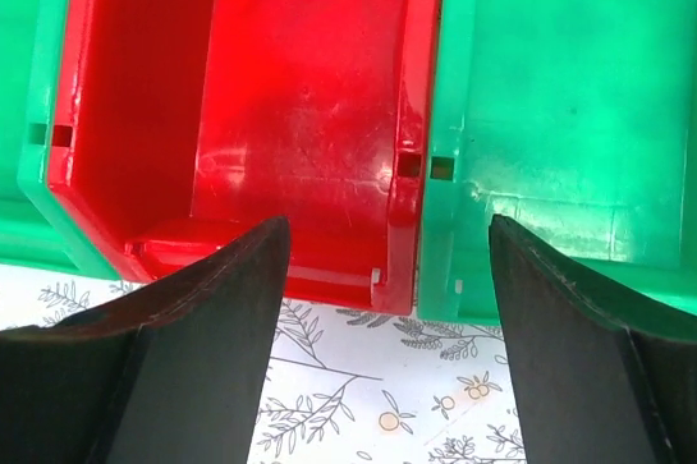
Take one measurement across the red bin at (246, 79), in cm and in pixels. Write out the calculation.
Actual span ~ 11.9 cm
Edges: (65, 49), (430, 82)
Apparent span = sqrt((430 - 65)**2 + (82 - 49)**2) = 366 px
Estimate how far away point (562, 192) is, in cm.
22.1
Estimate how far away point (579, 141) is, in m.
0.222
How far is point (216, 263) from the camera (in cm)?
10.3
